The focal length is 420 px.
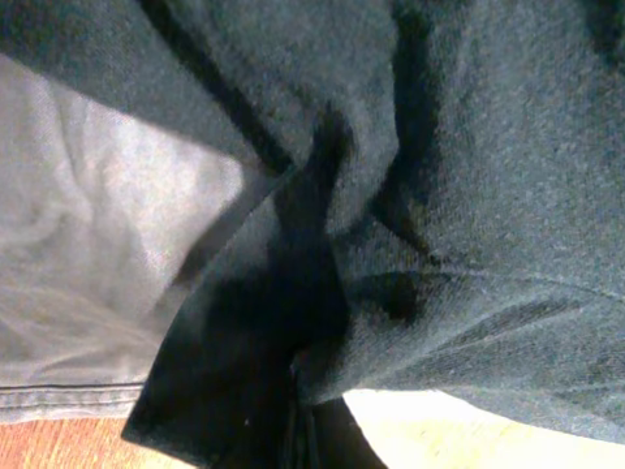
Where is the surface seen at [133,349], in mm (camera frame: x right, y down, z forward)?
(-60, 38, 138)

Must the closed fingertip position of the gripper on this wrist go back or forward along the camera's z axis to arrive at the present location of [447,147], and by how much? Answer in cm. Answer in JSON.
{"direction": "back", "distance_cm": 2.1}

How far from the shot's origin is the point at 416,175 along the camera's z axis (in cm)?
7.7

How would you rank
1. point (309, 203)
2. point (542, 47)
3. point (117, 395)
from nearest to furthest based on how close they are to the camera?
point (542, 47) → point (309, 203) → point (117, 395)

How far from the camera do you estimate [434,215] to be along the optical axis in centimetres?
7.7

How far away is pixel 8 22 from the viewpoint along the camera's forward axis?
0.08m

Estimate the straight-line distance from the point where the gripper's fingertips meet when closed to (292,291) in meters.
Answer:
0.02

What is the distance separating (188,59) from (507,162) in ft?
0.20

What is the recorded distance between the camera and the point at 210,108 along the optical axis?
8.7cm

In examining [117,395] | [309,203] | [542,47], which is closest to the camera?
[542,47]

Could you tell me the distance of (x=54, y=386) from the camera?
0.15m

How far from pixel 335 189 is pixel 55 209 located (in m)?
0.07

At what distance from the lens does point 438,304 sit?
0.08 m

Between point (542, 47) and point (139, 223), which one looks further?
point (139, 223)

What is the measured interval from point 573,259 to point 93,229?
4.29 inches

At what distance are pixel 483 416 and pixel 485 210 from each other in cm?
13.8

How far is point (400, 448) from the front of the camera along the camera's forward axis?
186mm

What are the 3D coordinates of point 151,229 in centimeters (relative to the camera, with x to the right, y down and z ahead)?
(-4.1, -0.1, 10.7)

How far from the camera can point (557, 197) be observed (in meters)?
0.08

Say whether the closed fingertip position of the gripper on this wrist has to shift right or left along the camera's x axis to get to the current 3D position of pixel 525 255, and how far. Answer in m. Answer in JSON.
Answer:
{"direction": "right", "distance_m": 0.042}

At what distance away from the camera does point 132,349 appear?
138 mm

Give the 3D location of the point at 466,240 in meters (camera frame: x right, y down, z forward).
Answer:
(0.028, 0.001, 0.077)

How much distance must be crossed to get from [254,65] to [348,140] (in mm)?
22

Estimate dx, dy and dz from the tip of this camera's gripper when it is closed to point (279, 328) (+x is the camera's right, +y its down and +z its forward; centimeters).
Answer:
(-0.5, -1.2, 0.8)

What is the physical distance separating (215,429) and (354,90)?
0.08 metres

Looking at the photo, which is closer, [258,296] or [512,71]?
[512,71]

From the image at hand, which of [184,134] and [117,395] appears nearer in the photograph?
[184,134]
